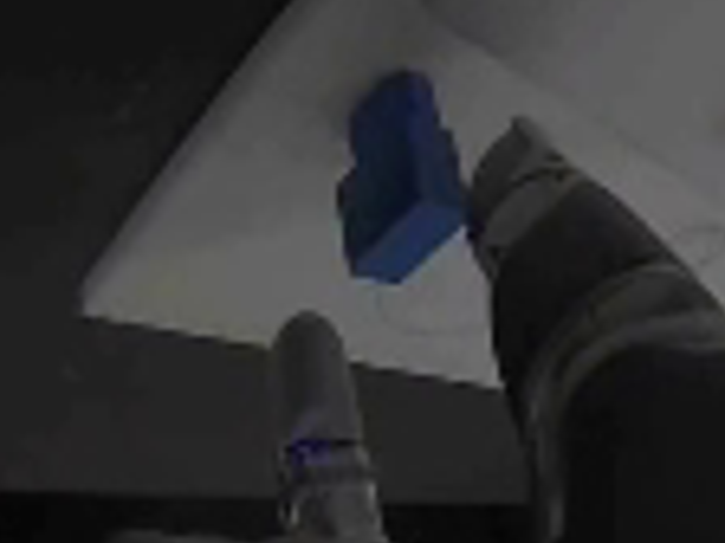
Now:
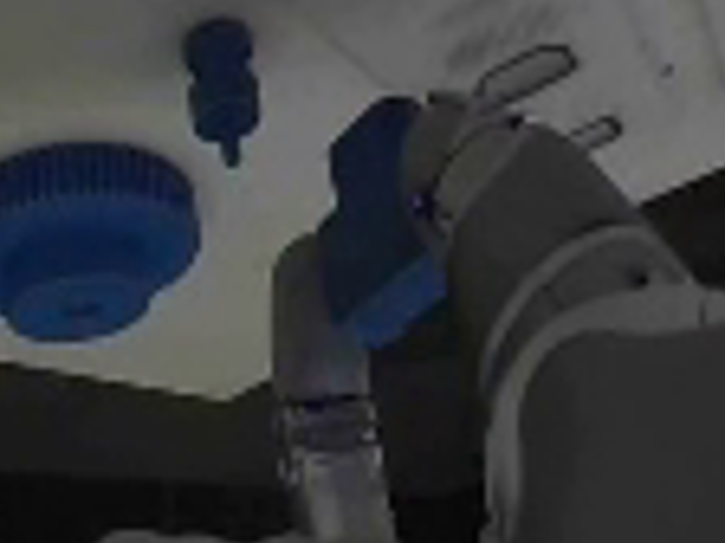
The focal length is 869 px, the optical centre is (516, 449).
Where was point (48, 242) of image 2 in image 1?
out of view
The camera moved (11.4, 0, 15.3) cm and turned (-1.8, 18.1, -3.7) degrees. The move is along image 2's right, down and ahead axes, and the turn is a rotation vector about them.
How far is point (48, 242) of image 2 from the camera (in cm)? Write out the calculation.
In image 1: out of view, so can't triangulate
Depth by eye ~ 17.5 cm
